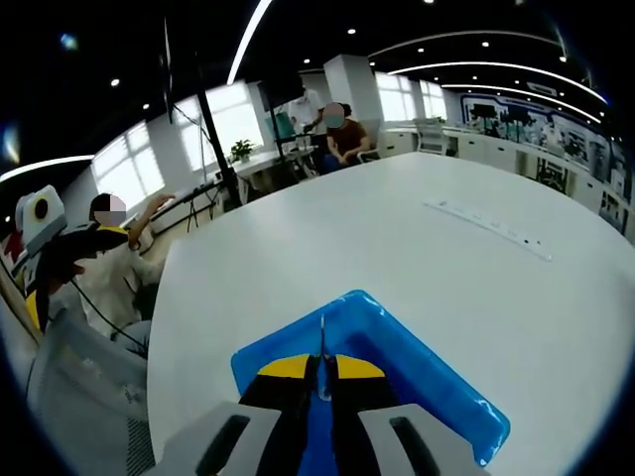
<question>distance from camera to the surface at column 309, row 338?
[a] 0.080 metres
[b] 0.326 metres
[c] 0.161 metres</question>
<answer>[c]</answer>
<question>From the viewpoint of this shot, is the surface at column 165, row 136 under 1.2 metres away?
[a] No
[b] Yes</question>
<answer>[a]</answer>
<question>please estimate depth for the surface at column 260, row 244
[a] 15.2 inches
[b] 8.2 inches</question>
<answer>[a]</answer>
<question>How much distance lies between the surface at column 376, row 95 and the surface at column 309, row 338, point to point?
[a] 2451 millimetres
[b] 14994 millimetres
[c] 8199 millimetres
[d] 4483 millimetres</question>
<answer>[d]</answer>
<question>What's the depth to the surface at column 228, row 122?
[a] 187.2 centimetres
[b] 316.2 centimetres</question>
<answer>[b]</answer>
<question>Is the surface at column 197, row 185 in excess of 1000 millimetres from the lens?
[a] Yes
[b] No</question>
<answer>[b]</answer>
